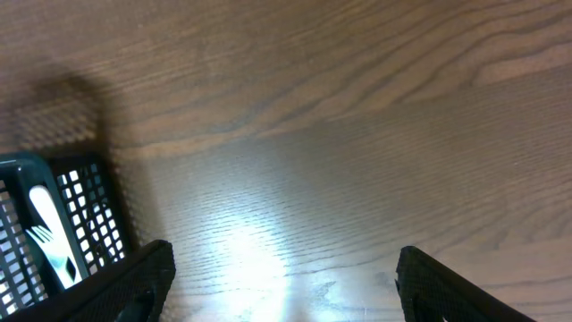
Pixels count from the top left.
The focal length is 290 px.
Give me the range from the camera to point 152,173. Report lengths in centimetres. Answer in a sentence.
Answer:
The camera is separated from point 152,173 by 31.4 cm.
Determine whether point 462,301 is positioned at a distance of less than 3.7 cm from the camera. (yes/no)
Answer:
No
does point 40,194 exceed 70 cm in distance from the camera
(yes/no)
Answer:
No
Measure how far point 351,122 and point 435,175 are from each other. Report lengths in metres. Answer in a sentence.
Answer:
As the crow flies, point 351,122 to point 435,175 is 0.105 m.
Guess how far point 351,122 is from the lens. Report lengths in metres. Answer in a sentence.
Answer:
The camera sees point 351,122 at a depth of 0.293 m.
